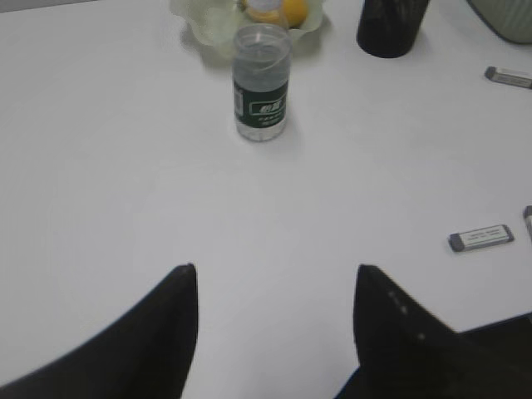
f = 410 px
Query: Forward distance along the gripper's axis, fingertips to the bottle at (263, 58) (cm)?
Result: 29.2 centimeters
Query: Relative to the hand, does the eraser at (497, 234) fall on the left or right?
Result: Right
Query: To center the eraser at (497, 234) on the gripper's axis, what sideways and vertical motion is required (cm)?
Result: 21.7 centimeters right, 11.0 centimeters down
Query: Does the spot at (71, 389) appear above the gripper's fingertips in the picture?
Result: No
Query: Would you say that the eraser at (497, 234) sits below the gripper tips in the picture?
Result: No
